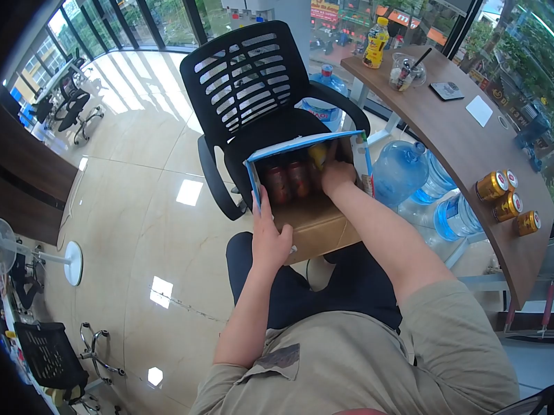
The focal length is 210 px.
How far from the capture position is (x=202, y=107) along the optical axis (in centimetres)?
64.2

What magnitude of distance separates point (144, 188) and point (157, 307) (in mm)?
830

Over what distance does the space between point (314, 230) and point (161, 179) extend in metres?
1.326

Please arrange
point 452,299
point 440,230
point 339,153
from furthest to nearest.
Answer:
point 440,230
point 339,153
point 452,299

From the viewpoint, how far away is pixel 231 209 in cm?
67.1

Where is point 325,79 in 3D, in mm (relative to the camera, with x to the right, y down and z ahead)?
(238, -677, 955)

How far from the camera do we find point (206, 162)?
0.675 m

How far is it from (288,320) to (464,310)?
40.6cm

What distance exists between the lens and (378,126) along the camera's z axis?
1.302m

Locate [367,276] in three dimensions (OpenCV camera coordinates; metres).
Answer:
(0.235, 0.184, 0.502)

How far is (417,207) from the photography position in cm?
110.5

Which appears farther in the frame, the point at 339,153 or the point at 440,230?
the point at 440,230

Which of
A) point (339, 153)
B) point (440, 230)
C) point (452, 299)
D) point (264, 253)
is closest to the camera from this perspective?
point (452, 299)

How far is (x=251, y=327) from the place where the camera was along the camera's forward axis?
357 mm

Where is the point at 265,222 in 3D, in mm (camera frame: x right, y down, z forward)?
(-23, 30, 427)

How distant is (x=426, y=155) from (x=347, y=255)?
72.2cm

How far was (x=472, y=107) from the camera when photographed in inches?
17.81

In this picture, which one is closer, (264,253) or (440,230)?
(264,253)

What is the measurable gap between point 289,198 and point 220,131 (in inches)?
15.02

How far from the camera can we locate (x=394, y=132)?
1.232 metres

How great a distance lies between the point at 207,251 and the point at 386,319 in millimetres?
1018

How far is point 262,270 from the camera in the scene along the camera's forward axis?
387 millimetres
